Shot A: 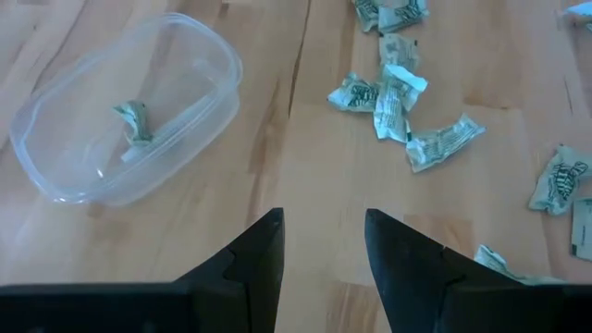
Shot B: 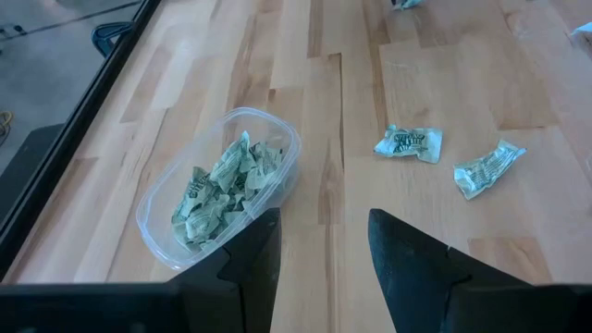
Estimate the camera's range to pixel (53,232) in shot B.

It's about 0.328 m away.

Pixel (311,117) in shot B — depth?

Roughly 0.315 m.

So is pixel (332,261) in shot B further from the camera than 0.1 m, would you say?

Yes

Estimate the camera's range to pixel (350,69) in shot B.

0.338 m, roughly.

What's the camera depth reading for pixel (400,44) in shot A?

That's 0.242 m.

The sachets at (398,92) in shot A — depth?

0.217 m from the camera.

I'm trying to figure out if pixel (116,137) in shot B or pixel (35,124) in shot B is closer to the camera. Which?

The nearer one is pixel (116,137) in shot B.

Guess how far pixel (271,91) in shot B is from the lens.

It's about 0.355 m away.

